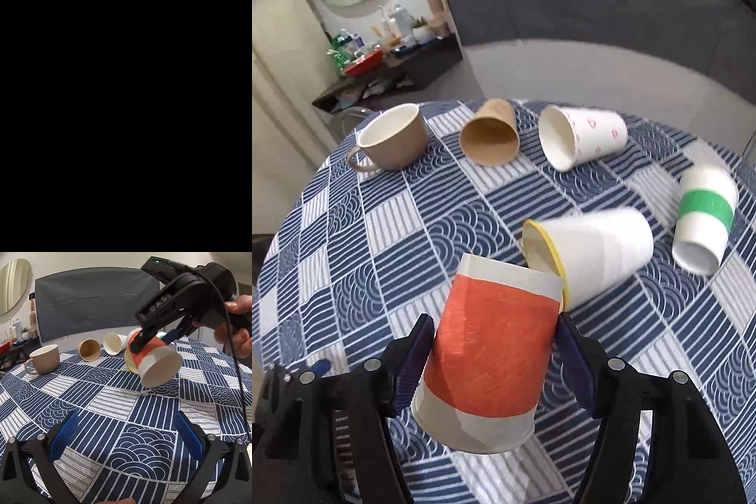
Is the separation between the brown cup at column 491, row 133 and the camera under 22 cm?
No.
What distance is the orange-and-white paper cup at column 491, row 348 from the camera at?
Approx. 9.2 cm.
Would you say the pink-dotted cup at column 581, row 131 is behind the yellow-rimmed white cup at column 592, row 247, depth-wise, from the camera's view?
Yes.
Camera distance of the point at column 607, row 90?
Approx. 66.1 cm.
